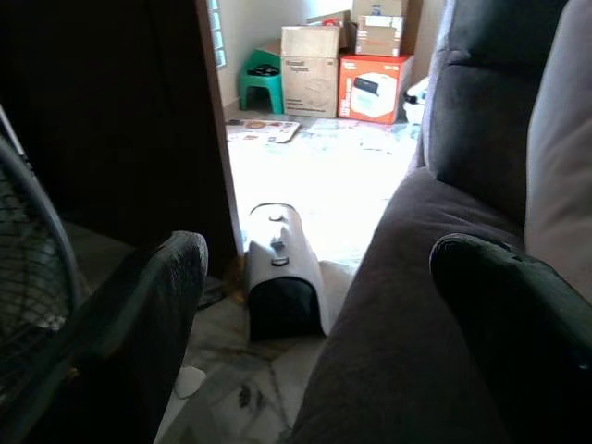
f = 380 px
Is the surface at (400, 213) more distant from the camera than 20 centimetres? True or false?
true
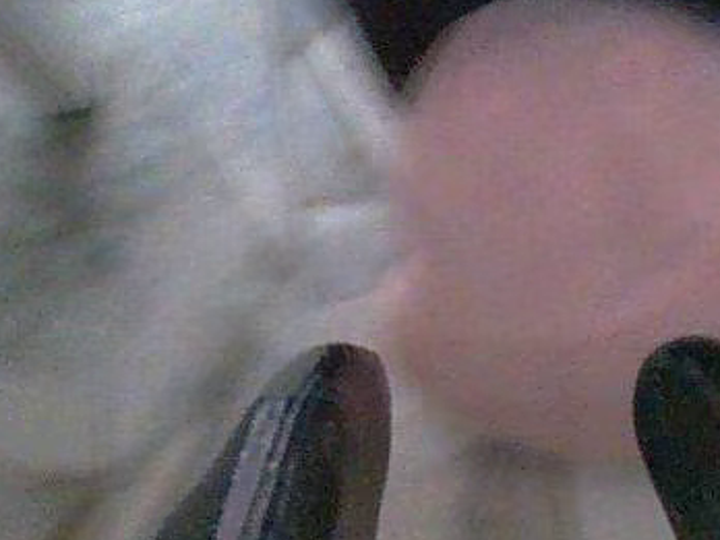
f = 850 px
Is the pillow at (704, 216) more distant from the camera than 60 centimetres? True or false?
false
